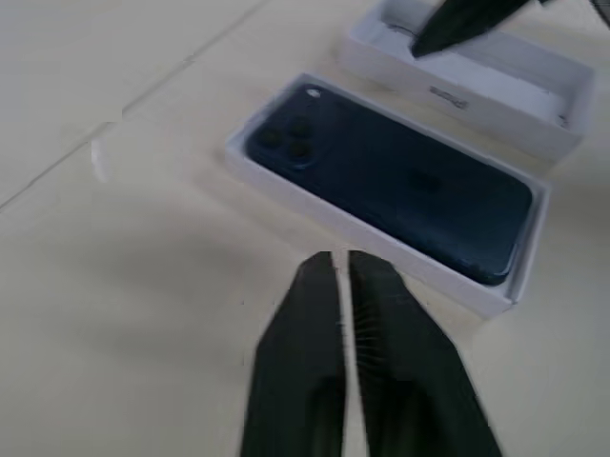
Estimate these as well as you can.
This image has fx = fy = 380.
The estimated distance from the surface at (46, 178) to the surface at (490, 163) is 0.265m.
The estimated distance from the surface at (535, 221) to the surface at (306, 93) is 0.160m.
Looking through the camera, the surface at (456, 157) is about 0.226m away.
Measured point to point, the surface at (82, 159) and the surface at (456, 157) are 0.225m apart.
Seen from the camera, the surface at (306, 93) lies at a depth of 0.240m.
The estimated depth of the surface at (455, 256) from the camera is 0.186m.
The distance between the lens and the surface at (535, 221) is 0.222m.
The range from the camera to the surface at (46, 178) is 0.215m.
